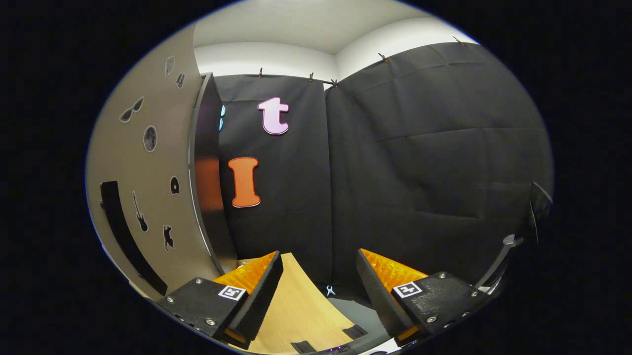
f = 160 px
Query: Depth estimate for the point at <442, 238>, please. Answer in meters. Just the number.
Result: 0.466
Query: How far into the scene is the point at <283, 139>, counting from the camera? Answer in meters. Just the number.
Result: 0.975
Query: How far away does the point at <305, 189> sit from the point where this was shot? Answer in meters. Just the number.
Result: 1.035
Query: quick check: the point at <292, 129> or the point at <402, 143> closer to cam?
Result: point at <402, 143>
Query: What's the camera's distance to the point at <344, 208>? Answer in meters. Just the number.
Result: 1.021
Query: Could you estimate how far the point at <295, 156> is from the camera? Answer in meters. Just the number.
Result: 1.006
Query: In three-dimensional space, how far apart are the point at <344, 208> and the point at <402, 143>? Answer in meters. Just the number.
Result: 0.590
